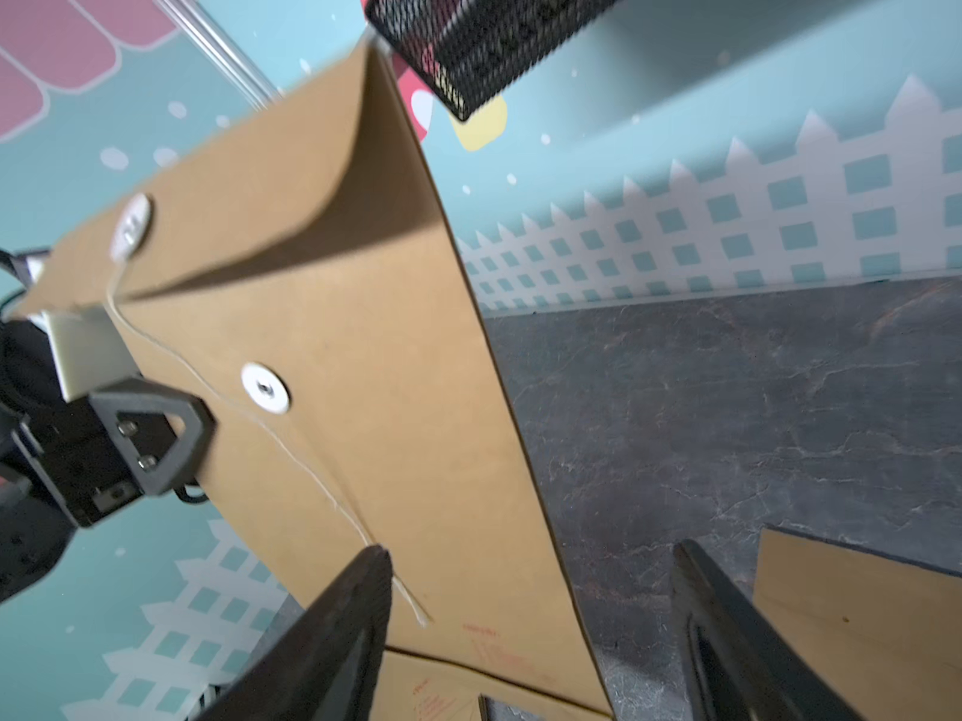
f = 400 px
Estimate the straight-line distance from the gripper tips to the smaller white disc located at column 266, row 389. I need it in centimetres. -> 15.5 cm
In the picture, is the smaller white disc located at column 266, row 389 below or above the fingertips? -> above
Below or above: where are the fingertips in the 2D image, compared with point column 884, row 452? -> below
